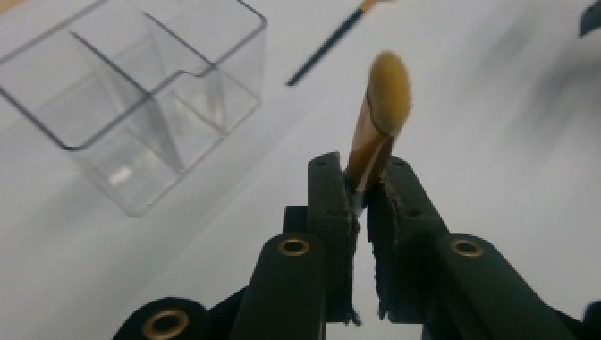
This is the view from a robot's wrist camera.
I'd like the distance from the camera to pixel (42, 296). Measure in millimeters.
238 millimeters
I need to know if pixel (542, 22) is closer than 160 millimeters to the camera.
no
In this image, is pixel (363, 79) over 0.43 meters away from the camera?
no
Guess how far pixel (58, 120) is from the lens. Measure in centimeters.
22.2 centimeters
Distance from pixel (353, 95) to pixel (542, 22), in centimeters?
23.3 centimeters
